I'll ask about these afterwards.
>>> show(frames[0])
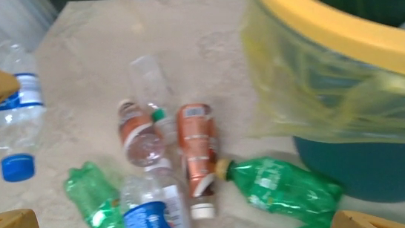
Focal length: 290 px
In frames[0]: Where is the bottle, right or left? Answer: left
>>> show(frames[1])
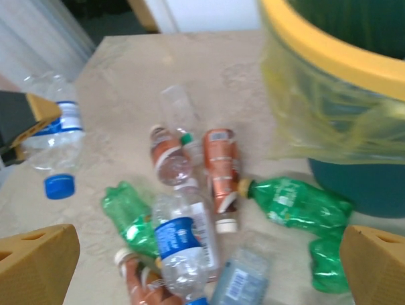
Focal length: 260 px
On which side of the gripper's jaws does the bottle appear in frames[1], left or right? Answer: left
